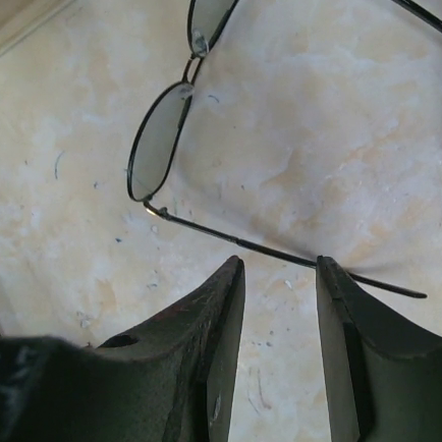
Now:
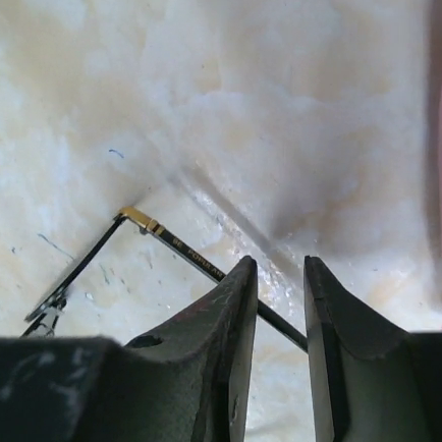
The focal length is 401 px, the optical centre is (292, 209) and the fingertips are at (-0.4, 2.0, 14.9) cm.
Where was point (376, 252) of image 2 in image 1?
[407, 179]
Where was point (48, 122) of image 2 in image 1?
[164, 74]
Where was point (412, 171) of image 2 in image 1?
[439, 113]
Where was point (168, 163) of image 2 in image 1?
[255, 105]
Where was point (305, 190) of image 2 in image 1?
[359, 129]
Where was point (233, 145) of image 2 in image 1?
[308, 93]
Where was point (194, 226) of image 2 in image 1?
[265, 158]
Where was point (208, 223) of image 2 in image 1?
[277, 156]
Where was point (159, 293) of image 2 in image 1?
[220, 225]
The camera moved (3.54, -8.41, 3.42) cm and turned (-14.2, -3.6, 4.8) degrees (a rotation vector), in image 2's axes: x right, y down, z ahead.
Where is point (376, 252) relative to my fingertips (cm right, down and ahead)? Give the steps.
In image 1: (407, 179)
Lens distortion: small
Without the rotation = (407, 179) rotated by (14.2, 3.6, -4.8) degrees = (435, 62)
Shift in y = 62 − 252 = -190 px
Pixels from centre = 62 − 209 = -147 px
Depth = (focal length × move down − pixels from centre × move ahead) ÷ shift = (401 × (-8.41) − (-147) × 3.42) ÷ (-190) = (-3372.41 − (-502.74)) ÷ (-190) = -2869.67 ÷ (-190) = 15.1 cm
Right of the camera = (x − centre x) × depth ÷ focal length = (376 − 292) × 15.1 ÷ 401 = 3.2 cm
Down from the camera = (y − centre y) × depth ÷ focal length = (252 − 209) × 15.1 ÷ 401 = 1.6 cm
From the fingertips = (right, down, depth) − fingertips = (3.2, 1.6, 15.1) − (-0.4, 2.0, 14.9) = (3.6, -0.4, 0.2) cm
Would closing now pinch that exact spot? maybe
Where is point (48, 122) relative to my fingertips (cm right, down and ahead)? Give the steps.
In image 1: (164, 74)
Lens distortion: small
Without the rotation = (164, 74) rotated by (14.2, 3.6, -4.8) degrees = (161, -33)
Shift in y = -33 − 122 = -155 px
Pixels from centre = -33 − 209 = -242 px
Depth = (focal length × move down − pixels from centre × move ahead) ÷ shift = (401 × (-8.41) − (-242) × 3.42) ÷ (-155) = (-3372.41 − (-827.64)) ÷ (-155) = -2544.77 ÷ (-155) = 16.4 cm
Right of the camera = (x − centre x) × depth ÷ focal length = (48 − 292) × 16.4 ÷ 401 = -10.0 cm
Down from the camera = (y − centre y) × depth ÷ focal length = (122 − 209) × 16.4 ÷ 401 = -3.6 cm
From the fingertips = (right, down, depth) − fingertips = (-10.0, -3.6, 16.4) − (-0.4, 2.0, 14.9) = (-9.6, -5.6, 1.5) cm
Would closing now pinch that exact spot? no
